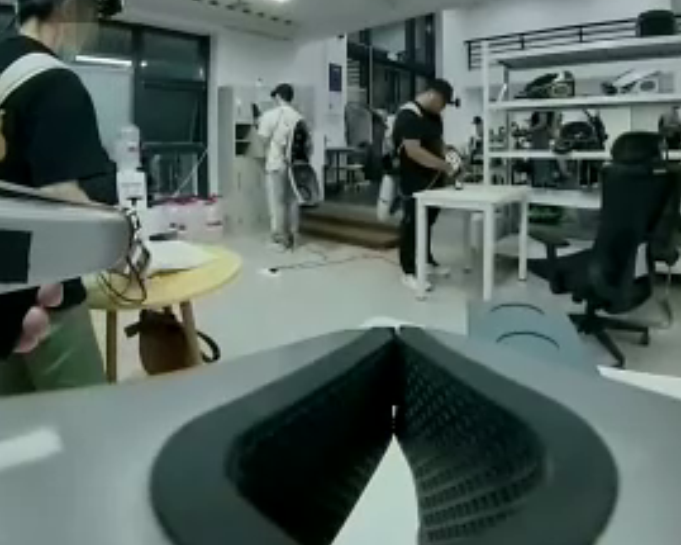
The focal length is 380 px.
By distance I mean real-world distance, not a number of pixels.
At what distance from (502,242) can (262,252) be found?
2405 mm

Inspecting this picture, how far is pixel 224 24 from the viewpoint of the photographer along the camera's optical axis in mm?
4216

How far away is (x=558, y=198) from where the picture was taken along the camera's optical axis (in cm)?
278.1

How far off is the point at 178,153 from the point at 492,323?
16.292 feet

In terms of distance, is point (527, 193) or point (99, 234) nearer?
point (99, 234)

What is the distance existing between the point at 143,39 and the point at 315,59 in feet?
8.463

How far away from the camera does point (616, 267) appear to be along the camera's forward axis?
151.7 cm

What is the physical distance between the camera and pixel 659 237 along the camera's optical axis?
1.667 meters

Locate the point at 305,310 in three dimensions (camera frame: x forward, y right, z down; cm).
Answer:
(279.6, -24.9, 27.0)

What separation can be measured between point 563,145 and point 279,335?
8.287 ft

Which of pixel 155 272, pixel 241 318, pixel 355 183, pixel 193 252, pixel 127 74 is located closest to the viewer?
pixel 155 272

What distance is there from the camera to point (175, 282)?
1.174 metres

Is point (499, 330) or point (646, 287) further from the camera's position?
point (646, 287)

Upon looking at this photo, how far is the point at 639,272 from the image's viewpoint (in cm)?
150.1

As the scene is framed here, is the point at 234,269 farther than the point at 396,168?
No

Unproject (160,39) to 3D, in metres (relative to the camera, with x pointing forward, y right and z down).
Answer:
(4.109, -2.426, -2.773)

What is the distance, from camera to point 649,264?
1.520 meters

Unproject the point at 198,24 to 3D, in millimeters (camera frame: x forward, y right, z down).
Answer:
(4046, -1918, -2962)

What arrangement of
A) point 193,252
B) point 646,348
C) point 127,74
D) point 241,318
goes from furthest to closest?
point 127,74
point 241,318
point 646,348
point 193,252

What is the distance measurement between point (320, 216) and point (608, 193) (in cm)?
385.0

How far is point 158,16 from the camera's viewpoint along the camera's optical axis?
370.5cm

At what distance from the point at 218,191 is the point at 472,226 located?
10.498ft

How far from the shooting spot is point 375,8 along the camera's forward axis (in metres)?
3.844
